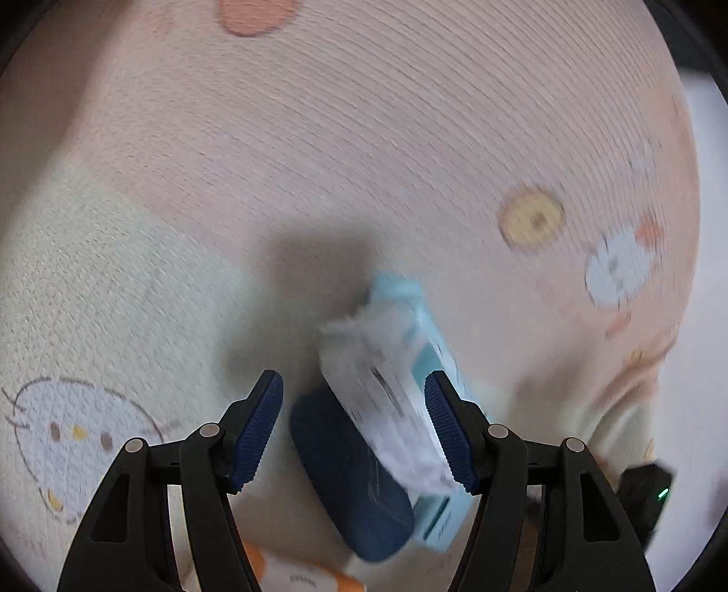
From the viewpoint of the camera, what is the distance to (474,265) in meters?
0.229

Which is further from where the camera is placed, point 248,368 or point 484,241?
point 484,241

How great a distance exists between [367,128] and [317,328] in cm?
15.6

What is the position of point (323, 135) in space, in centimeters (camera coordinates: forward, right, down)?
(17.1, -2.8, -11.2)

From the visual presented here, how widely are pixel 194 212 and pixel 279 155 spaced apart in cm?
8.1

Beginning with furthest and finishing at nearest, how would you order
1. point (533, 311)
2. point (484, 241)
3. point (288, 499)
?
point (533, 311) → point (484, 241) → point (288, 499)

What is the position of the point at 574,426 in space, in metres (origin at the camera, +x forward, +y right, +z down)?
(0.448, 0.480, 0.292)

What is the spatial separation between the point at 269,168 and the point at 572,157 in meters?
0.241

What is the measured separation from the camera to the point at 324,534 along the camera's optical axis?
16.0 centimetres

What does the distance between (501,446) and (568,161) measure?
22.4 centimetres

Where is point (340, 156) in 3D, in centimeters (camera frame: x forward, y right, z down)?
(18.0, -1.6, -9.8)

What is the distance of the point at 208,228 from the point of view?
0.191 meters

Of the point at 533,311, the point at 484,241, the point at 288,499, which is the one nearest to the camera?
the point at 288,499

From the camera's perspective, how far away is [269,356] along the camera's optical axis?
0.627ft

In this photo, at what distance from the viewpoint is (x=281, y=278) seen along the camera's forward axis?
0.214m

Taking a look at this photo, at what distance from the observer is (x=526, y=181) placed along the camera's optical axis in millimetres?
182

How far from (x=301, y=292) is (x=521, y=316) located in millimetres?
226

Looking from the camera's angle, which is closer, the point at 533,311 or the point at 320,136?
the point at 320,136

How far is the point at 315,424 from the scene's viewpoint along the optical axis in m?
0.174

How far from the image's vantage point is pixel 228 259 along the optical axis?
0.638ft

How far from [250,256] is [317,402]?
0.121 meters

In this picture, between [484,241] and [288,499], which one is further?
[484,241]

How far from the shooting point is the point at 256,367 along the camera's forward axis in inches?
7.22
